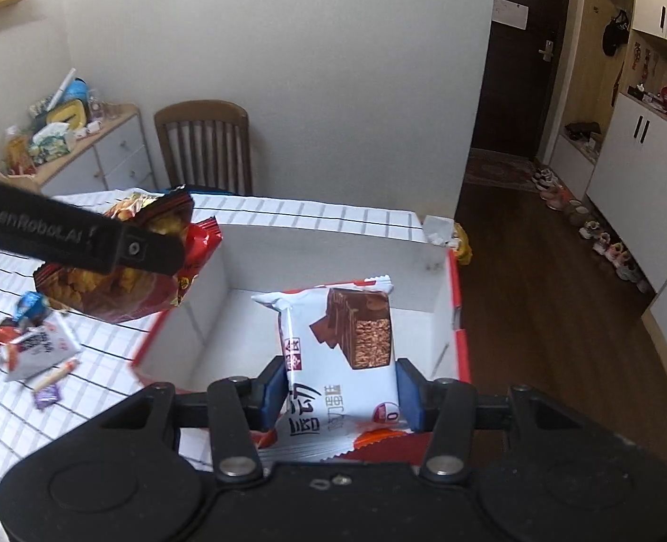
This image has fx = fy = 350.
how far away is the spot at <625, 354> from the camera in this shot I'd estimate 1.185 m.
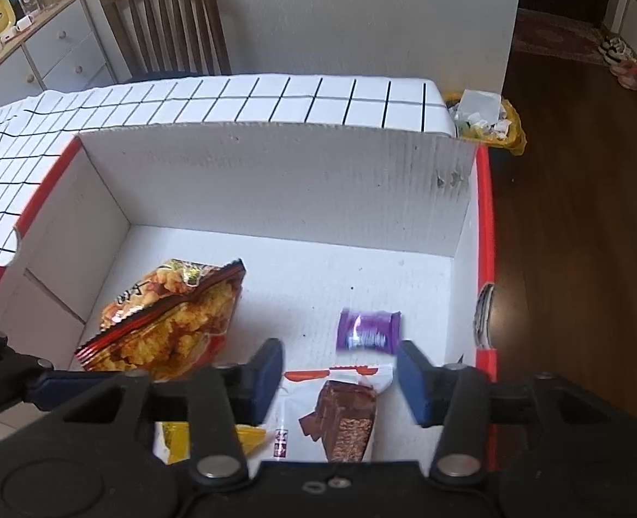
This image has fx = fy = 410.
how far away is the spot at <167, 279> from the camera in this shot I'd estimate 0.207 m.
